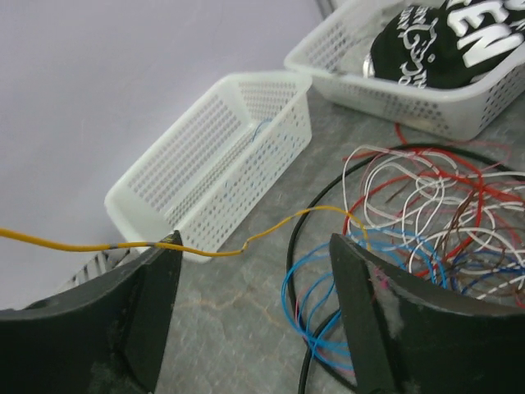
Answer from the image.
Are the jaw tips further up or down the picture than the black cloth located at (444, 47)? In the picture, the jaw tips appear further down.
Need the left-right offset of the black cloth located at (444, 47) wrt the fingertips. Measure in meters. I'd say 0.20 m to the right.
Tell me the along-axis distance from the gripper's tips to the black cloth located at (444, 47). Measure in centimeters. Approx. 26 cm.
